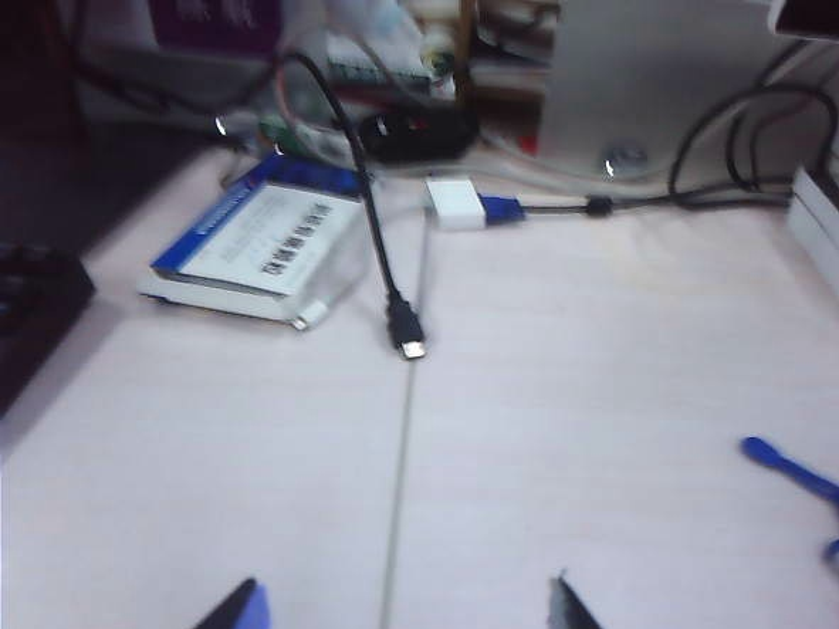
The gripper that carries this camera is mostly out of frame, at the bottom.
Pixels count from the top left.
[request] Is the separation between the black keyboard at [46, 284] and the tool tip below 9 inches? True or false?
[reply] false
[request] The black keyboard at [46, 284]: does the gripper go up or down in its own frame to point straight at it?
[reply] down
